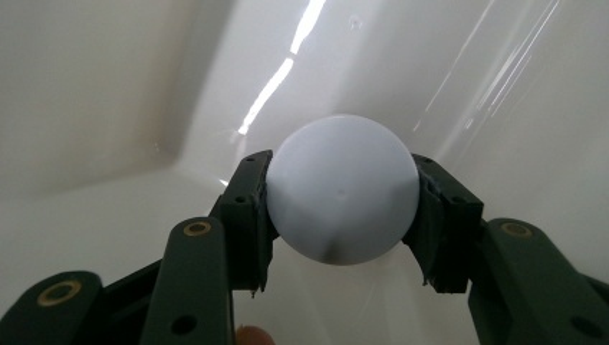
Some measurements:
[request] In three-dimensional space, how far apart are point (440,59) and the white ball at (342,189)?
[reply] ~0.096m
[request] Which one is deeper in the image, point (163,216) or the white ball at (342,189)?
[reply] point (163,216)
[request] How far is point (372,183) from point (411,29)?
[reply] ~0.093m
